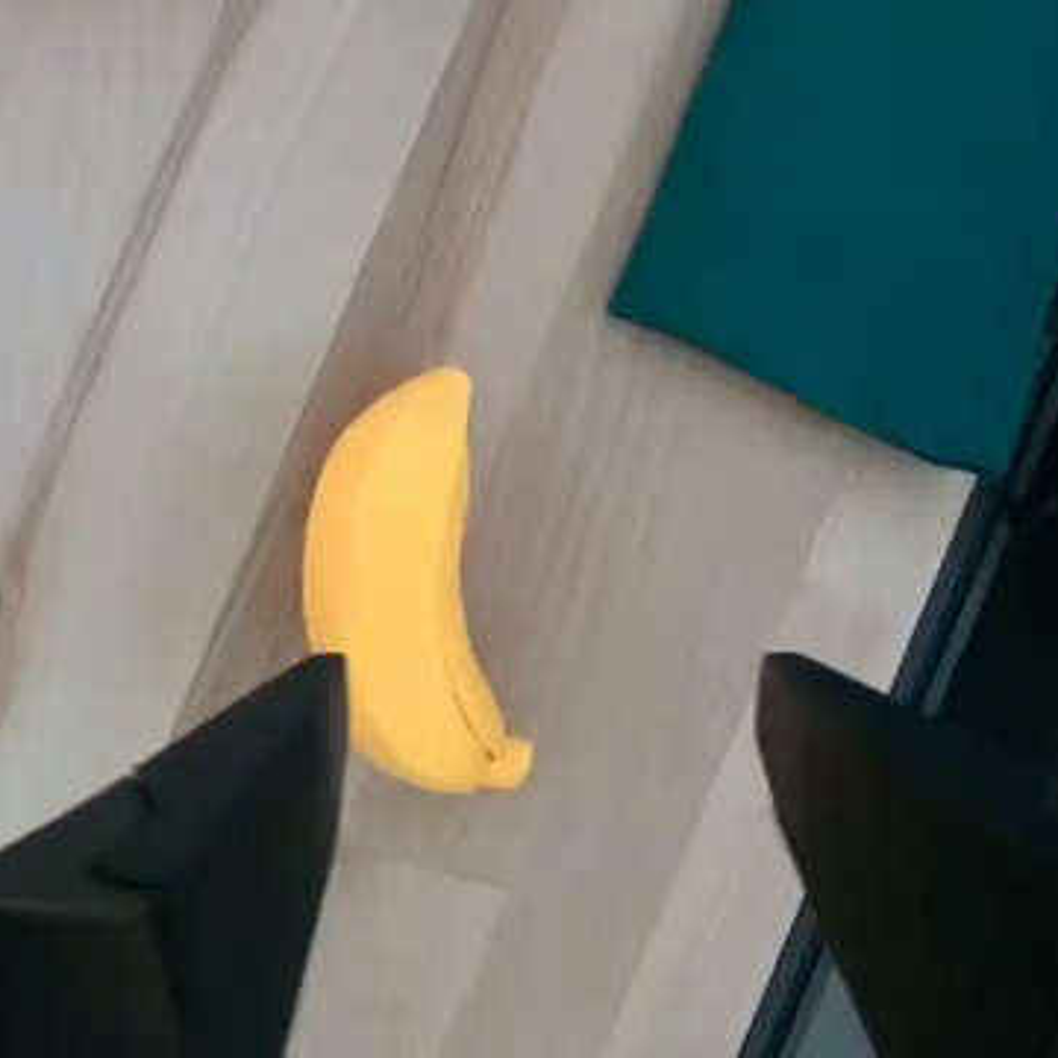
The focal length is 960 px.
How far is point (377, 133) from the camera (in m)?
0.213
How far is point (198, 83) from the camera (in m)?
0.201
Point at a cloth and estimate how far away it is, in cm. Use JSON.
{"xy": [880, 204], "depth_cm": 24.4}
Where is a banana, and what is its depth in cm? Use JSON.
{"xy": [404, 583], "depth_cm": 20.0}
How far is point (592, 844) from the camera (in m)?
0.257
